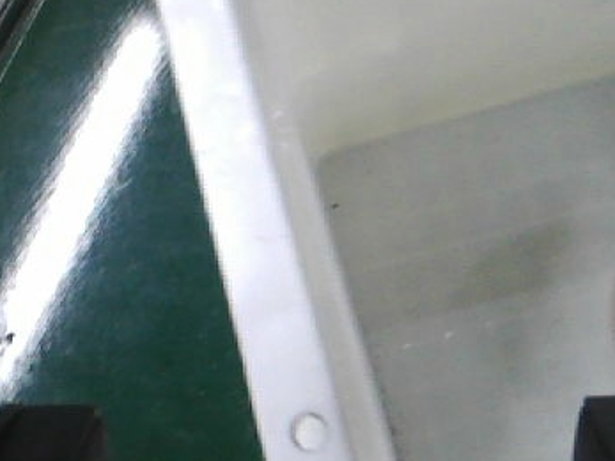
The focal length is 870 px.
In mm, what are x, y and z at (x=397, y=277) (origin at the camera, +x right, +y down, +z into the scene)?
(38, 20, 370)

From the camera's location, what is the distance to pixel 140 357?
1.279ft

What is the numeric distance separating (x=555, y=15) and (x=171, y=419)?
0.228 metres

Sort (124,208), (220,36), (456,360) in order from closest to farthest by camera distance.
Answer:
(220,36), (456,360), (124,208)

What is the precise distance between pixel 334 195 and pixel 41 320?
14.3 cm

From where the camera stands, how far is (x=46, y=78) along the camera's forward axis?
44.1 cm

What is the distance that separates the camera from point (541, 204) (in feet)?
1.186

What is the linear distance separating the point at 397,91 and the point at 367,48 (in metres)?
0.067

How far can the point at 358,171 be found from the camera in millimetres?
386

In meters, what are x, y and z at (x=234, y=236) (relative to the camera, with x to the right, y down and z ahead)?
(-0.016, 0.001, 0.186)

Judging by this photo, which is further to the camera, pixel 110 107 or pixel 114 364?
pixel 110 107

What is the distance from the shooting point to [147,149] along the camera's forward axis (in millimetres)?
422

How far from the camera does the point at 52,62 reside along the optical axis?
444mm

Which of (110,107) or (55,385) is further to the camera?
(110,107)

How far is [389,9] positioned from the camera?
0.262 m

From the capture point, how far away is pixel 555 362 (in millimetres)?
346

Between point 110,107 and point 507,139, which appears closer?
point 507,139

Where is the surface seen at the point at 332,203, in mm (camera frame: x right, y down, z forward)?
(10, -12, 383)

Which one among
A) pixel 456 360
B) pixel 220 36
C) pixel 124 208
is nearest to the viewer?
pixel 220 36

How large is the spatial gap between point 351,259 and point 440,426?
79 mm

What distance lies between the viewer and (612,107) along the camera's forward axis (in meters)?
0.372

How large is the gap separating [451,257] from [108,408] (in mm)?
161

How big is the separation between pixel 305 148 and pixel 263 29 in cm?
14.7
